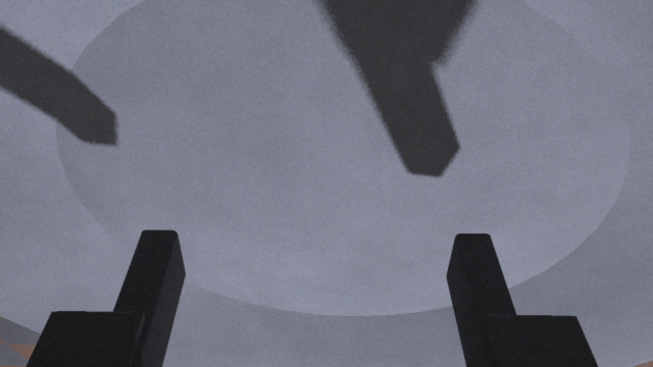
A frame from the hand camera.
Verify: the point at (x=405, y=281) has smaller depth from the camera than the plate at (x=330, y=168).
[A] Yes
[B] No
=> B
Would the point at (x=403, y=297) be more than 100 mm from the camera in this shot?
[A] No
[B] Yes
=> B
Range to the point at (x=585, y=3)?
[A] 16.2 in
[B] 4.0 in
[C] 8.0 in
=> B
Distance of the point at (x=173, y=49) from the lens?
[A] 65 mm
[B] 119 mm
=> B
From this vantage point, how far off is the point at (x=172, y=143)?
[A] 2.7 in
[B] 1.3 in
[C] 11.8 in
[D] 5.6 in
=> D
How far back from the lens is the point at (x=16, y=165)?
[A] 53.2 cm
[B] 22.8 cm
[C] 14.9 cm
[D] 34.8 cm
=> C
